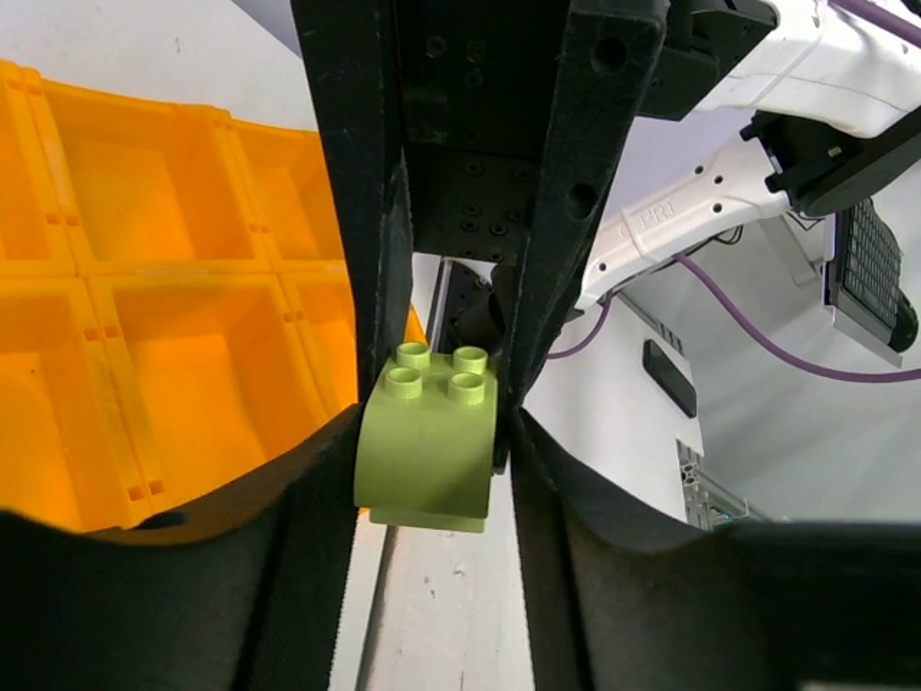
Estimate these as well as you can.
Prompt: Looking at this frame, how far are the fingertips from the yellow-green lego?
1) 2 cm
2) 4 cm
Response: 1) 2 cm

